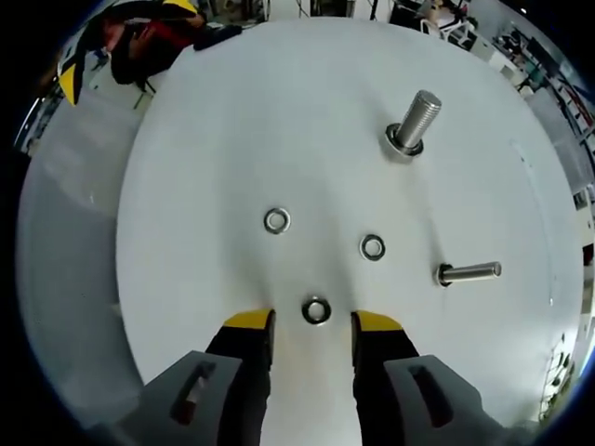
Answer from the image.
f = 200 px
Guess how far the surface at (329, 381) is from the lens.
(A) 8.7 in
(B) 2.1 in
(C) 4.3 in
C
Guess how far the surface at (177, 269) is from the lens.
(A) 2.4 in
(B) 5.1 in
(C) 1.1 in
B
Guess how far the surface at (209, 71) is from the lens.
(A) 7.9 in
(B) 16.7 in
A
Guess how far the surface at (347, 241) is from the lens.
(A) 1.7 in
(B) 3.0 in
(C) 5.3 in
(D) 9.3 in
C
Guess how far the surface at (322, 73) is from the lens.
(A) 7.2 in
(B) 34.0 in
(C) 15.6 in
A
